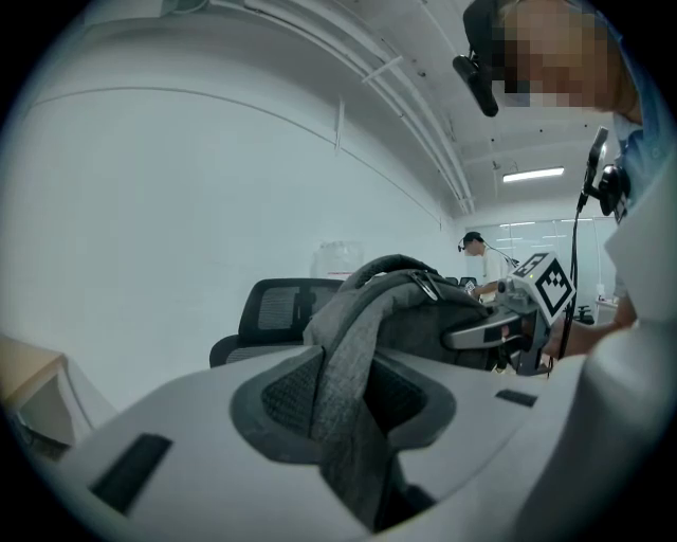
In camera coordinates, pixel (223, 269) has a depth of 0.608 meters.
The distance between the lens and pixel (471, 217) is 2.965 meters.
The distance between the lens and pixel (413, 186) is 1.803 meters.
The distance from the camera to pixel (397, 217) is 1.500 meters.
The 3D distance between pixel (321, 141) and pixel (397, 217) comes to 0.978 meters.
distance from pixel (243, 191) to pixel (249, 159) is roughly 0.186 meters
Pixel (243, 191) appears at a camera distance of 0.650 meters.
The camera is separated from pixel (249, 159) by 0.652 meters.
